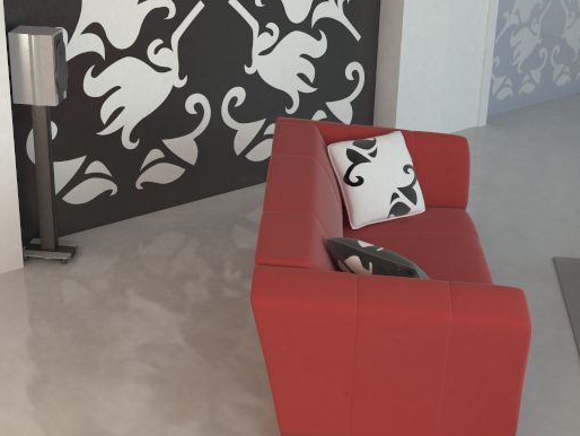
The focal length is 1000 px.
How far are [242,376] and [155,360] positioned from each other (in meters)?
0.37

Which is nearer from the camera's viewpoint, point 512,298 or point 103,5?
point 512,298

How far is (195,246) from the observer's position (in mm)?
5089

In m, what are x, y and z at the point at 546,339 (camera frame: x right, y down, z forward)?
(1.12, 0.53, 4.33)

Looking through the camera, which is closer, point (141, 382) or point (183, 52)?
point (141, 382)

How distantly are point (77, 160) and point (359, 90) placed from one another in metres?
1.87

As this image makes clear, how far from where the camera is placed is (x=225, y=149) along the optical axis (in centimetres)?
561

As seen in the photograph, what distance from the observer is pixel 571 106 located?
7.40 meters

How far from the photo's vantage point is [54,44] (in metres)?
4.47

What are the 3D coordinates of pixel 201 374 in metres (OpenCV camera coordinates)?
(-0.35, 0.62, 4.06)

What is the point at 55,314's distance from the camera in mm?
4463

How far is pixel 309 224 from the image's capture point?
3.63 meters

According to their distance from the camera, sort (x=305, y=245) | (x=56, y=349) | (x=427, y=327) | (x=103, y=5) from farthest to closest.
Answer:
(x=103, y=5) → (x=56, y=349) → (x=305, y=245) → (x=427, y=327)

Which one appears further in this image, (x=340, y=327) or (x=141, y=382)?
(x=141, y=382)

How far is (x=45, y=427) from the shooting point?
3.73 m

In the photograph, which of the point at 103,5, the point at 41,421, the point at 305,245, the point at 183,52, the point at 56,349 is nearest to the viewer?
the point at 305,245

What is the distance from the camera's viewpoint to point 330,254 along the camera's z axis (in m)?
3.64

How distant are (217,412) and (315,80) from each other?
2574mm

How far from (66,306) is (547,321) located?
2146mm

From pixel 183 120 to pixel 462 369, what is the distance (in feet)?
8.37

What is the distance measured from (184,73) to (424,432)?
256cm

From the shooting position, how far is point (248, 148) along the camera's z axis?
5716 mm

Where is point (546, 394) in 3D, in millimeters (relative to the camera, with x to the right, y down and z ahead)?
(1020, 703, 3951)
